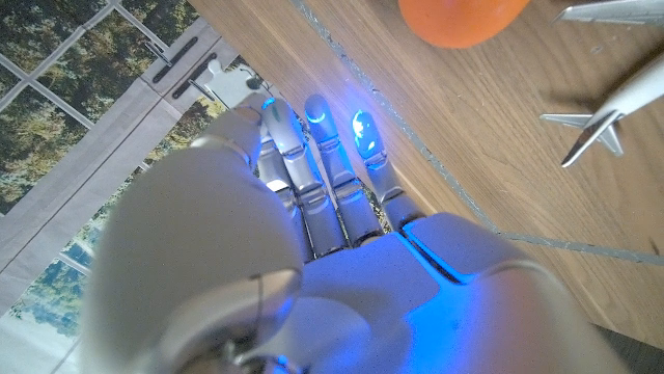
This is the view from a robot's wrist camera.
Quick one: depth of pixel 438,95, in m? 0.258 meters.
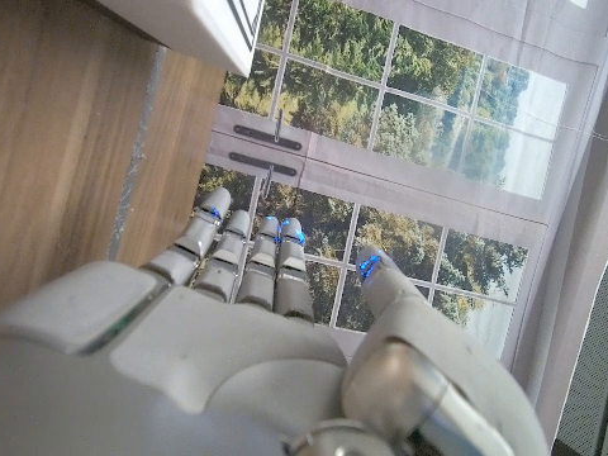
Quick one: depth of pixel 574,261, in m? 0.635 meters.
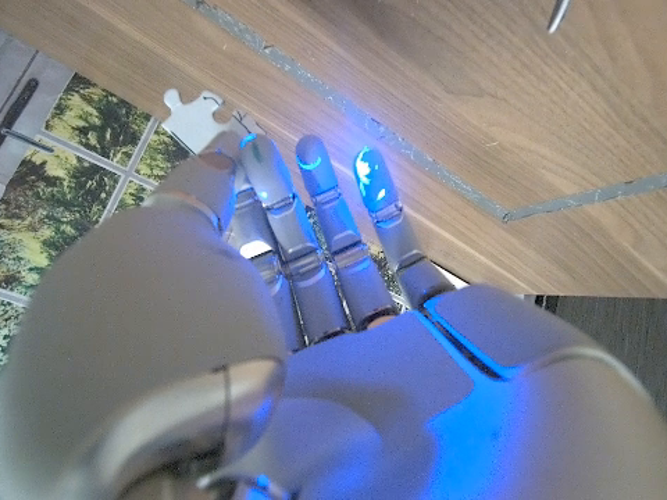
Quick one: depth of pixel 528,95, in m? 0.223 meters.
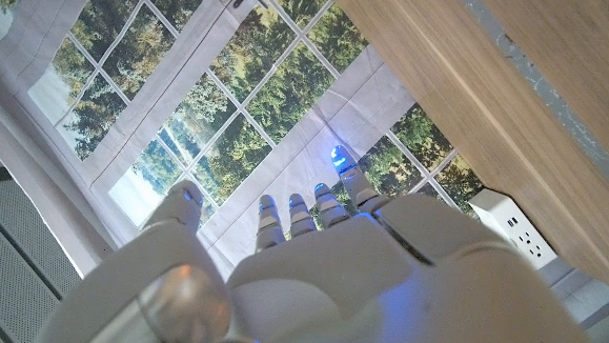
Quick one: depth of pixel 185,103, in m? 0.524 meters.
